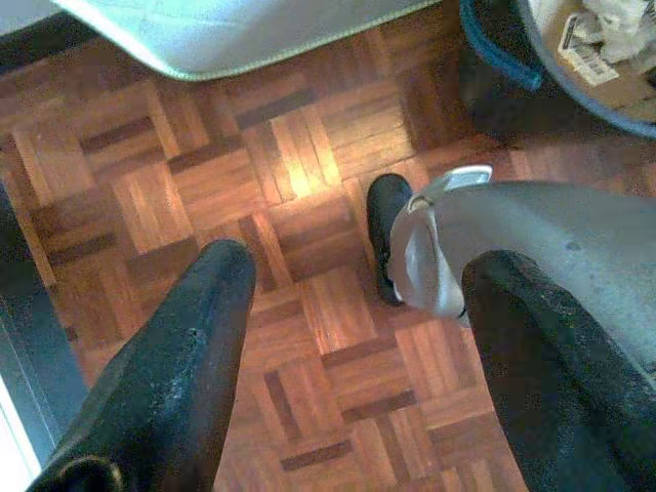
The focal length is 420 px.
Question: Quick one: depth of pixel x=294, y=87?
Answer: 615mm

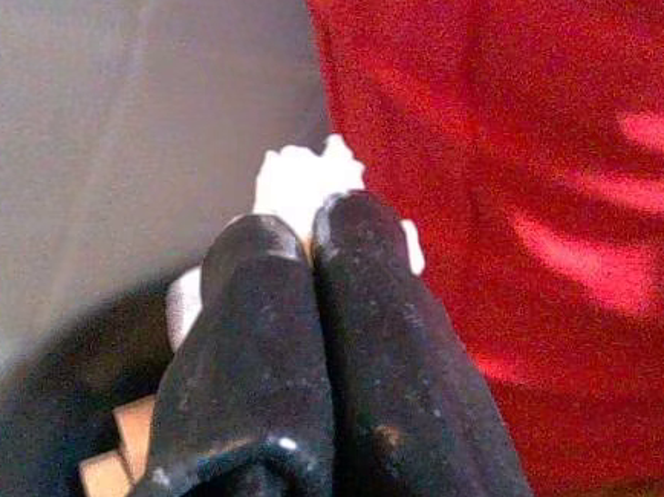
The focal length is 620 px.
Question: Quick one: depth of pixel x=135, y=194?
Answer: 295mm

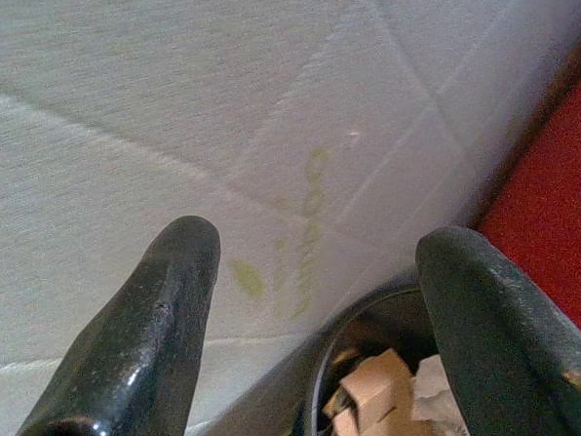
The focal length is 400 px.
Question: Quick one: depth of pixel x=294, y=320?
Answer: 331mm

